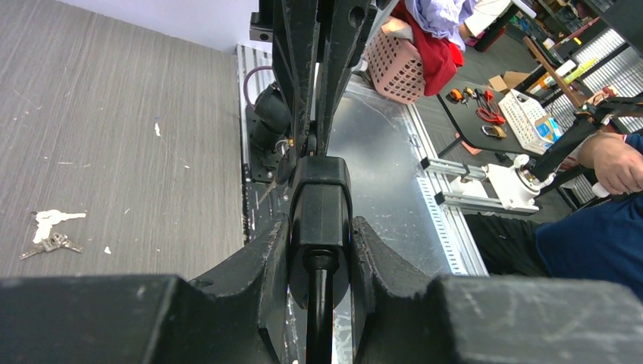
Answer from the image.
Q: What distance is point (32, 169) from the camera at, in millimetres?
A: About 457 millimetres from the camera.
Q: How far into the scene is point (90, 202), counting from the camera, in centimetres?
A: Somewhere near 46.9 centimetres.
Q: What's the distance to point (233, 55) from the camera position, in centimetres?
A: 79.5 centimetres from the camera.
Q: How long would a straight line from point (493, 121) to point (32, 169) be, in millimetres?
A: They're about 1459 millimetres apart.
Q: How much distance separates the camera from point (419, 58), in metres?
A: 0.868 metres.
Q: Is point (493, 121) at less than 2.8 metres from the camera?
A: yes
